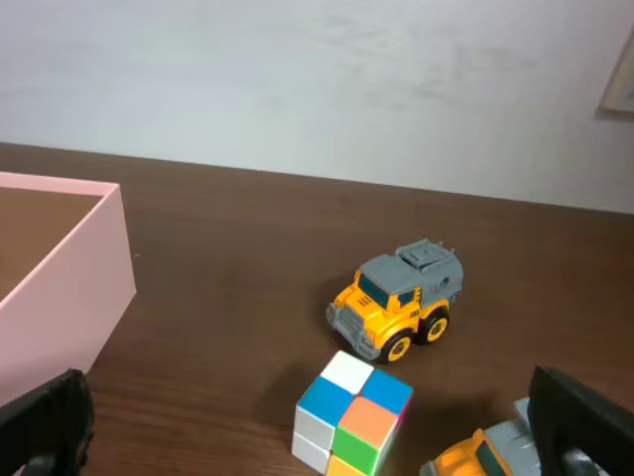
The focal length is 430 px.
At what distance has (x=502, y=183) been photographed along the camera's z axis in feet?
2.068

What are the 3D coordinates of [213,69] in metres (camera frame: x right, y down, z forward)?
(-0.138, -0.223, 0.560)

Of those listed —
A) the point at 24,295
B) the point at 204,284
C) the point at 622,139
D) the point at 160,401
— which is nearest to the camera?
the point at 24,295

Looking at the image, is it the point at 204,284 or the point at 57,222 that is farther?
the point at 204,284

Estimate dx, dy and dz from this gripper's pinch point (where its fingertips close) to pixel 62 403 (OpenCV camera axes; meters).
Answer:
(-0.045, -0.002, -0.014)

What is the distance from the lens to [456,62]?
550mm

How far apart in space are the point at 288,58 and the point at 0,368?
47.7cm

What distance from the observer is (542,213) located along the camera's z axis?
59.9 centimetres

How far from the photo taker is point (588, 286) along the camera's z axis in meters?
0.455

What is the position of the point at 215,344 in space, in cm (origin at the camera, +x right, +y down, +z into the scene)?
(-7.8, 8.2, 32.7)

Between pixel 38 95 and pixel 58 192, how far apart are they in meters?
0.358

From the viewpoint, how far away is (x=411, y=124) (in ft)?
1.946

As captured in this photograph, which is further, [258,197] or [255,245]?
[258,197]

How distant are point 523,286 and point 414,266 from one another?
0.183 m

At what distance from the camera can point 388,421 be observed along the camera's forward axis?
229 mm

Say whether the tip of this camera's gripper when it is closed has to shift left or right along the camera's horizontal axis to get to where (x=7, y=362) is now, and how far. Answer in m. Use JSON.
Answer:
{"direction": "left", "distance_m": 0.147}

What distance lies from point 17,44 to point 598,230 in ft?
2.632

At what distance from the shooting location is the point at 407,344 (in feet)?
1.070

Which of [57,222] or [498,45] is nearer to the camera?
[57,222]

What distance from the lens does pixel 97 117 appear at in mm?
593

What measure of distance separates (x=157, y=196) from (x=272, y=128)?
0.186 metres

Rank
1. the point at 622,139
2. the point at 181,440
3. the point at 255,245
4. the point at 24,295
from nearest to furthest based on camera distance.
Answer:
the point at 24,295 < the point at 181,440 < the point at 255,245 < the point at 622,139

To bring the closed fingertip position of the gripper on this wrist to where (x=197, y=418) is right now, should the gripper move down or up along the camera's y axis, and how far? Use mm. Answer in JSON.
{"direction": "down", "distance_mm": 81}

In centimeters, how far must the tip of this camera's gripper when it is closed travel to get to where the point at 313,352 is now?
24.4

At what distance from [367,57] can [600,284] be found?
376 mm

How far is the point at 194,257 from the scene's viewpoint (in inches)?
16.55

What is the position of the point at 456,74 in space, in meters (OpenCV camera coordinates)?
(0.179, -0.211, 0.558)
